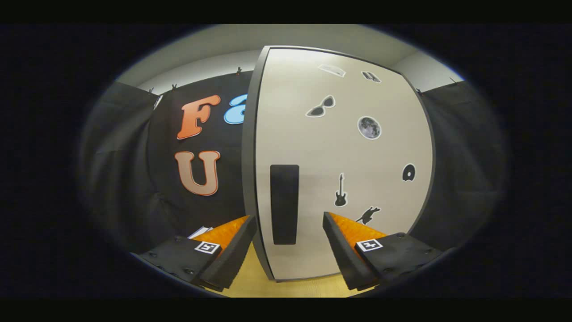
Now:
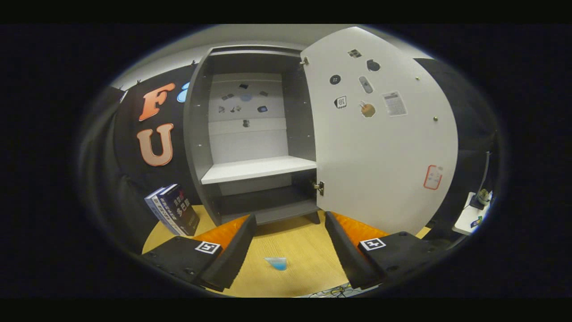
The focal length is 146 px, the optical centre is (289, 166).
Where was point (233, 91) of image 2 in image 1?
hidden
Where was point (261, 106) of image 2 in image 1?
hidden
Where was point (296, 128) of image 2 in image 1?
hidden
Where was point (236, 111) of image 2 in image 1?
hidden
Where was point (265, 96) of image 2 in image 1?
hidden
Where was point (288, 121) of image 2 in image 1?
hidden
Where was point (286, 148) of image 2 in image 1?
hidden
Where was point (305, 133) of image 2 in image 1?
hidden
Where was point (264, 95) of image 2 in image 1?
hidden
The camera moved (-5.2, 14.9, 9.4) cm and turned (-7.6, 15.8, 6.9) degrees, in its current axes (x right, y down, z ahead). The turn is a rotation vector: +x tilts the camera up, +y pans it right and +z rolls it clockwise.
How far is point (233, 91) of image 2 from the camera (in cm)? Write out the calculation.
Same point in image 1: hidden, so can't triangulate
Depth by eye ≈ 59.5 cm
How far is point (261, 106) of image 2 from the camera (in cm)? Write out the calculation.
Same point in image 1: hidden, so can't triangulate
Depth by eye ≈ 66.4 cm
